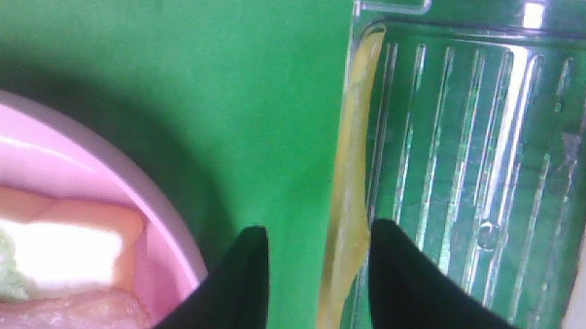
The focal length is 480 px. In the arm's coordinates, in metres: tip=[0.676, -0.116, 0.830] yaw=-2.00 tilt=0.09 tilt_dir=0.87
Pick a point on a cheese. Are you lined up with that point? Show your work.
Cheese: at (72, 246)
Where the gripper would land: (324, 139)
Error right in the image ~ -0.095 m
Error up in the image ~ -0.037 m
Image right, in the arm's axes = (cos(yaw), sin(yaw)) = (cos(-2.00), sin(-2.00)) = (-0.416, -0.909)
Image up, in the arm's axes = (-sin(yaw), cos(yaw)) = (0.909, -0.416)
Move = error right * image right + error up * image up = -0.095 * (-0.416, -0.909) + (-0.037) * (0.909, -0.416) = (0.006, 0.102) m
Goal = tip + move = (0.676, -0.116) + (0.006, 0.102) = (0.682, -0.014) m
Length of the move = sqrt(0.006**2 + 0.102**2) = 0.102 m
Lined up (within 0.02 m)? 0.102 >= 0.02, so no
